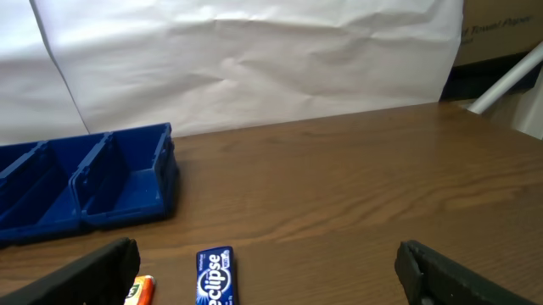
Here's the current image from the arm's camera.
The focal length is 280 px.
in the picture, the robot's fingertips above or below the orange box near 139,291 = above
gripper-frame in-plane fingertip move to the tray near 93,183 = left 23.8 cm / down 13.3 cm
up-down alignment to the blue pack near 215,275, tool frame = down 15.6 cm
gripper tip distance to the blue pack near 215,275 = 19.6 cm
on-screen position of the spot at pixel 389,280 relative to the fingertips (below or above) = below
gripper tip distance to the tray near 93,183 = 35.5 cm
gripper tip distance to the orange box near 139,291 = 23.1 cm
